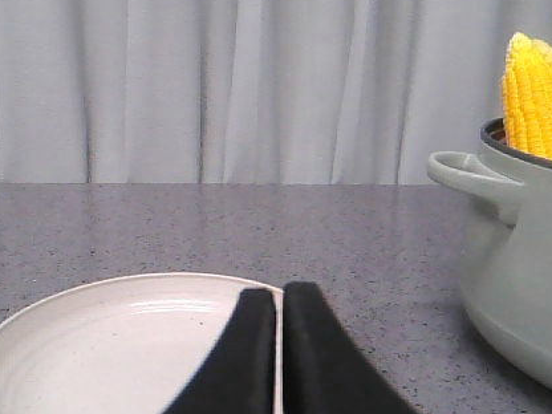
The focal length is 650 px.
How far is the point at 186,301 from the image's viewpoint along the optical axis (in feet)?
1.454

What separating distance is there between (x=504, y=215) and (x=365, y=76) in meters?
0.424

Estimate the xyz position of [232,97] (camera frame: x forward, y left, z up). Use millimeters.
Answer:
(746, 49, 125)

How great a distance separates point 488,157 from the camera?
387 mm

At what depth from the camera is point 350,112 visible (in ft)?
2.514

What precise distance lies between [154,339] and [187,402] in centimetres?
33.5

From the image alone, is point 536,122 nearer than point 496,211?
No

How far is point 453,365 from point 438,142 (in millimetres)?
434

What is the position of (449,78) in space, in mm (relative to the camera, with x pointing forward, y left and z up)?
(768, -203, 150)

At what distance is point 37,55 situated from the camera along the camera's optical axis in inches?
28.01

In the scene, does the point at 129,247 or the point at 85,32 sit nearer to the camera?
the point at 129,247

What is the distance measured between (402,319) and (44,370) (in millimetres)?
233

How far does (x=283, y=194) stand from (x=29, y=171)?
0.289m

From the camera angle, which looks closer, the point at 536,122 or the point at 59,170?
the point at 536,122

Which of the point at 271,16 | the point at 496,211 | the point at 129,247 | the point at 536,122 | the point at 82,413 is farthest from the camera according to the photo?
the point at 271,16

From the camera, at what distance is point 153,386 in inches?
14.19

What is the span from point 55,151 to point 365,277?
408 mm

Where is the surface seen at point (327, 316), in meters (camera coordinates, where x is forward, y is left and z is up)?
(0.105, -0.008, -0.017)

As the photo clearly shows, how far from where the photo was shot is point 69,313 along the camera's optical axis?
16.29 inches

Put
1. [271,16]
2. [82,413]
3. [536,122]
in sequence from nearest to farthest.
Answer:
[82,413] < [536,122] < [271,16]

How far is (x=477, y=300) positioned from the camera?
0.394 meters

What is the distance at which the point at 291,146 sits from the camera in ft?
2.570

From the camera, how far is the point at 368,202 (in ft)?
2.381
